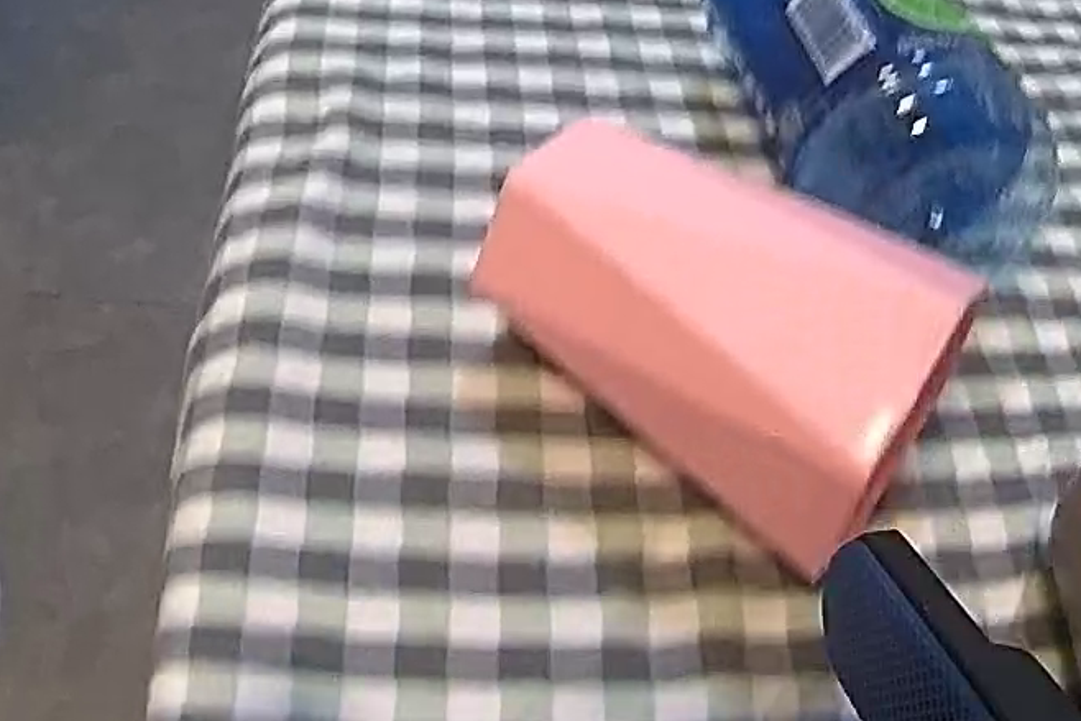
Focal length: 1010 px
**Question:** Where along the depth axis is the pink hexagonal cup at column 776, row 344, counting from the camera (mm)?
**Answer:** 170mm

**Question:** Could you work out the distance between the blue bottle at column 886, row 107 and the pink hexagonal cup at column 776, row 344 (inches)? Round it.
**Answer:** 3in

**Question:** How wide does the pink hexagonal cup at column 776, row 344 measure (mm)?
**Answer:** 57mm

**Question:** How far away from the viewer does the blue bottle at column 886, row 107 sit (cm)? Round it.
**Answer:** 21cm

